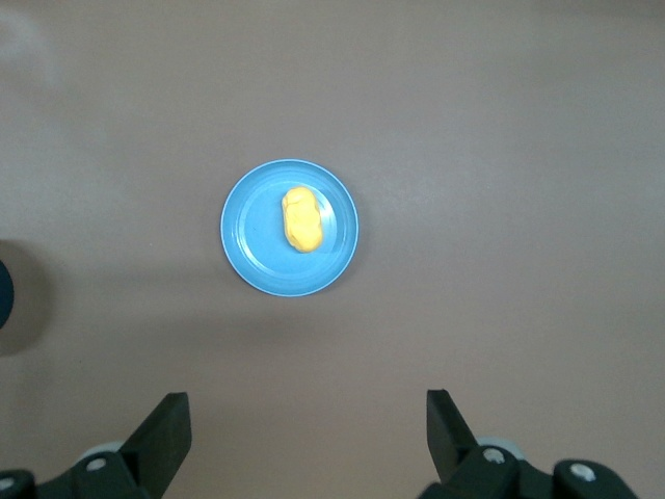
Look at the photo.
(1) I want to know how far the spot at (110, 40) is from the camera. (in mm)
Solution: 575 millimeters
(2) what is distance between the spot at (612, 69) and the spot at (560, 62)
(in mm)
Solution: 80 millimeters
(3) Is the spot at (166, 470) further away from the camera than the spot at (387, 375)? Yes or no?
Solution: no
(4) Where along the depth axis is the spot at (612, 69), counting from the camera, in mm?
Solution: 598 millimeters
(5) What depth does the camera see the spot at (141, 339) at, in mm?
Solution: 607 millimeters
